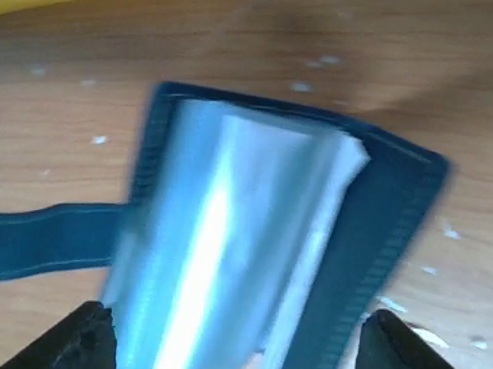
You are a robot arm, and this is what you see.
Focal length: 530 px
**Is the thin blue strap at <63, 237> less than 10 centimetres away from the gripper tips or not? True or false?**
True.

